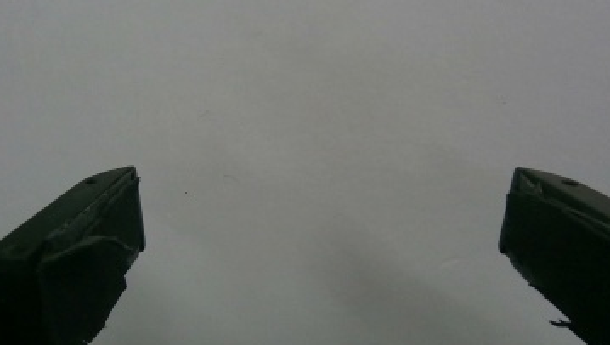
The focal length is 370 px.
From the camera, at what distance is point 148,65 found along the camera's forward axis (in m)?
0.195

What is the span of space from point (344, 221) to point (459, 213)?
48mm

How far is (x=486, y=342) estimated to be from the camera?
137mm

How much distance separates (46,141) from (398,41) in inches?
7.38

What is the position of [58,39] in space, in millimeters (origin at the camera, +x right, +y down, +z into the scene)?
(-145, -78, 206)

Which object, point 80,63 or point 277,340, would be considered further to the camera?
point 80,63

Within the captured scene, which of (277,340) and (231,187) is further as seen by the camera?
(231,187)

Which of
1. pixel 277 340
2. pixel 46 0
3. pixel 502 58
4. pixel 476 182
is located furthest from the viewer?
pixel 46 0

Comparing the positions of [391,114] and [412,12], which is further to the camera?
[412,12]

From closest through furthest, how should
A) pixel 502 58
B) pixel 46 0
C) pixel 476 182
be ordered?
pixel 476 182, pixel 502 58, pixel 46 0

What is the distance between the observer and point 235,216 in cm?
15.8

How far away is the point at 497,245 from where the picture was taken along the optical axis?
0.494 ft

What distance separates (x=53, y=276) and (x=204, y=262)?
9.6 centimetres

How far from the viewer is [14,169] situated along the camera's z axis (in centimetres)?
17.1

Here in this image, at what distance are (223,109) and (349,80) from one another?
6.4 centimetres

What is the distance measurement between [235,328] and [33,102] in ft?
0.528

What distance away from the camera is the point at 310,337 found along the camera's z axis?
13.8cm

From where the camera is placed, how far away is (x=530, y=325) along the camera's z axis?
139 millimetres

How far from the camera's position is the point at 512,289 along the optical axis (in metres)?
0.144

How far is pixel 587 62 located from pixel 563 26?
24 millimetres

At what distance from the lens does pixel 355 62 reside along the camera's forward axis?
190 mm

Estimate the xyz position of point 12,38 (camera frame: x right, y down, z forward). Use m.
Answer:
(-0.176, -0.081, 0.208)

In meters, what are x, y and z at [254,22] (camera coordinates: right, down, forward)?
(-0.029, -0.084, 0.204)
